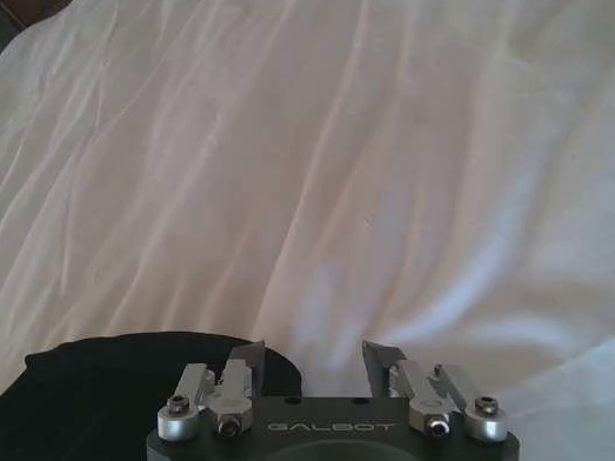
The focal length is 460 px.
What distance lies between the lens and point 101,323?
34.1 cm

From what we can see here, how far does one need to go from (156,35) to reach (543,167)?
611 millimetres

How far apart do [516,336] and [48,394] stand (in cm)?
27.1

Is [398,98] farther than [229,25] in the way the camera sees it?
No

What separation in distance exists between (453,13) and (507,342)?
27.0 centimetres

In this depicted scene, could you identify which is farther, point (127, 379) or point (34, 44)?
point (34, 44)

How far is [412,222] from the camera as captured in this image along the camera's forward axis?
0.27 meters

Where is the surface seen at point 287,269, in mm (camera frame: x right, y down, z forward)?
(-13, 25, 293)

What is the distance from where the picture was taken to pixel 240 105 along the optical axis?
17.00 inches

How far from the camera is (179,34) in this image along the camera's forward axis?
2.085 ft

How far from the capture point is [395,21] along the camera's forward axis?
15.77 inches

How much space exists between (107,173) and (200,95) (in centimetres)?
12.6

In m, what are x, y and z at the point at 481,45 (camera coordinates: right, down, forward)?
(0.121, -0.129, 0.328)

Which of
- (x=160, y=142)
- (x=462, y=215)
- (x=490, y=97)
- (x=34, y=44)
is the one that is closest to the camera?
(x=462, y=215)

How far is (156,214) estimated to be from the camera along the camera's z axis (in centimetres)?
39.3

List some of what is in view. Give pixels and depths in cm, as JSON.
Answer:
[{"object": "clothes", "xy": [53, 418], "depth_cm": 27.3}, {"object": "white duvet", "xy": [311, 166], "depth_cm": 34.3}]

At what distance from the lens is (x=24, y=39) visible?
47.21 inches

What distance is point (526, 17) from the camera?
31.9 cm
